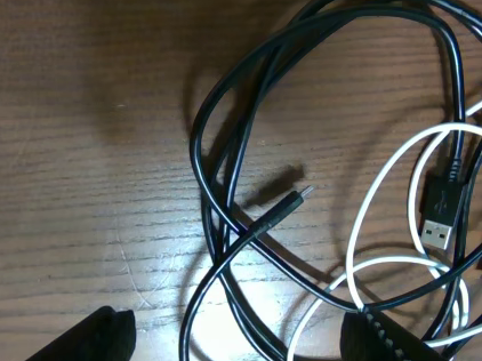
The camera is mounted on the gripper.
[request] Find the distance between the black USB plug at (x=444, y=191) and the camera. (in cm) A rough figure will do.
[reply] 17 cm
[request] how long is the black USB plug at (x=444, y=191)
(in cm) A rough figure will do.
[reply] 3 cm
